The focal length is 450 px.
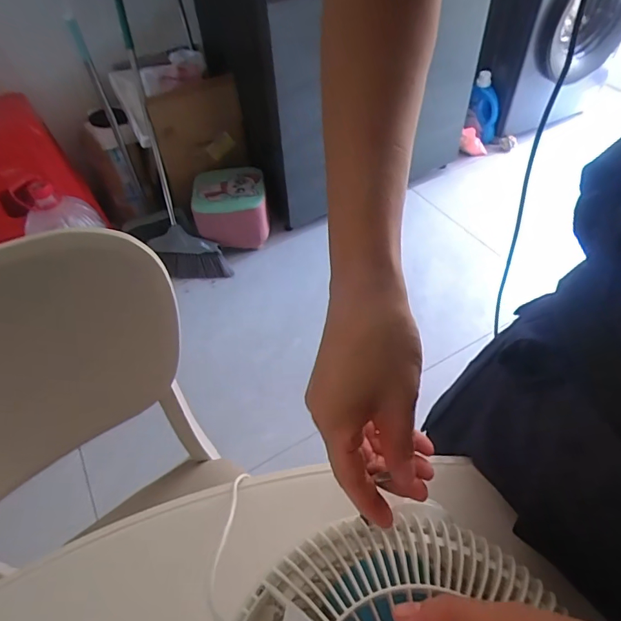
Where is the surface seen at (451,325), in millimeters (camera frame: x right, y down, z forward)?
(440, 45, 1398)

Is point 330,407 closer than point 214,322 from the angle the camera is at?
Yes

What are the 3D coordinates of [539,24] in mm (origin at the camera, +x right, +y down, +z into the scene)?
(823, -1027, 1613)

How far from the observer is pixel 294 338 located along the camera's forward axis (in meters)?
1.436

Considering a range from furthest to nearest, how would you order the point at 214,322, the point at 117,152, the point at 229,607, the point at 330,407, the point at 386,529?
the point at 117,152 > the point at 214,322 > the point at 229,607 > the point at 386,529 > the point at 330,407

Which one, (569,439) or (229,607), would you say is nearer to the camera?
(569,439)

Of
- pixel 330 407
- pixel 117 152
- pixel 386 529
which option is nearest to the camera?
pixel 330 407

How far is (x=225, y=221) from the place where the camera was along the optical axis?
153.6cm

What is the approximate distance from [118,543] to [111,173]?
152.9 centimetres

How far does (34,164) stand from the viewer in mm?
1418

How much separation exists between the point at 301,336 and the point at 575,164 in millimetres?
1669

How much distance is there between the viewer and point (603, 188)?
26.8cm

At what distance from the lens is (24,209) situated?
133.8 centimetres

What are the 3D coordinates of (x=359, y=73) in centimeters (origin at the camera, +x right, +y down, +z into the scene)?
(2.8, -13.4, 25.4)

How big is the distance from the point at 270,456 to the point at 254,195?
863mm

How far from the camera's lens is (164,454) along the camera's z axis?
4.062ft

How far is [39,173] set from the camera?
144.7 centimetres

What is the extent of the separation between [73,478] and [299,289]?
85.4 cm

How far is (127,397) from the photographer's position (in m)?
0.569

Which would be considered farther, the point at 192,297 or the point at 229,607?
the point at 192,297

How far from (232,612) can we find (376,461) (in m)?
0.173

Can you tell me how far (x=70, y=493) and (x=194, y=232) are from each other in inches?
34.56

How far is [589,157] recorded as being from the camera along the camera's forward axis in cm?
213.4
